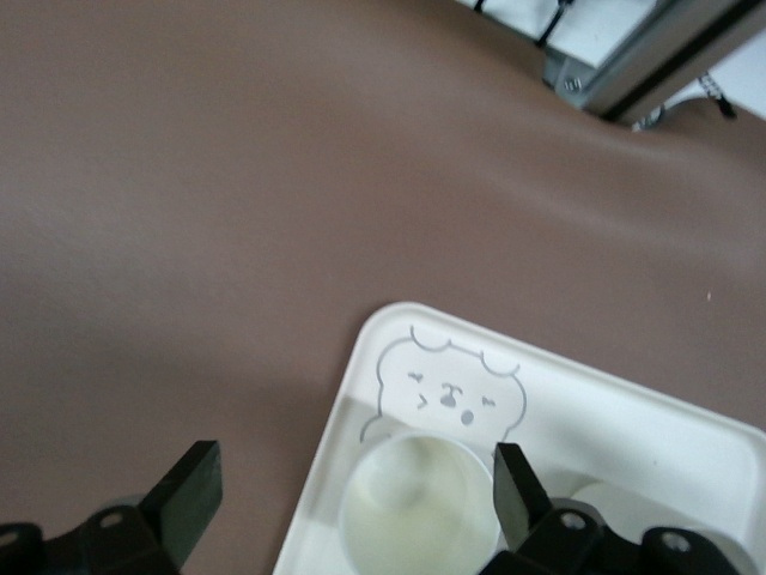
The gripper should point straight at the cup @ <419, 515>. How far must it move in each in-plane direction?
A: right: 0.030 metres, up: 0.087 metres
B: left: 0.030 metres, up: 0.087 metres
C: left: 0.030 metres, down: 0.087 metres
D: right: 0.030 metres, down: 0.087 metres
-> D
What forward advance puts the fingertips level with the cup @ <419, 515>?
A: 0.197 metres
B: 0.334 metres
C: 0.116 metres
D: 0.566 metres
-> C
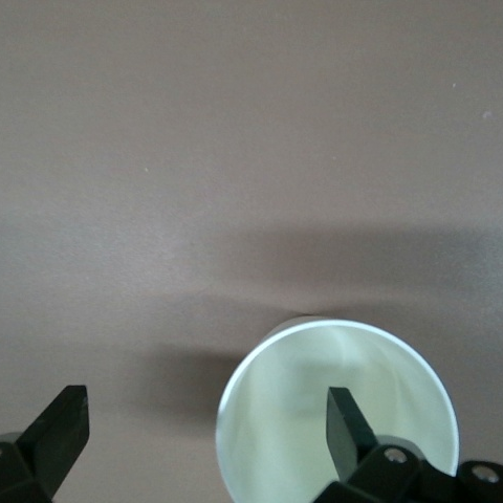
The gripper should point straight at the cup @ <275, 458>. How far must it move in each in-plane direction?
A: right: 0.029 metres, down: 0.030 metres
B: right: 0.029 metres, up: 0.030 metres
C: left: 0.029 metres, down: 0.030 metres
D: left: 0.029 metres, up: 0.030 metres
-> A
What forward advance puts the fingertips level with the cup?
-> 0.015 metres
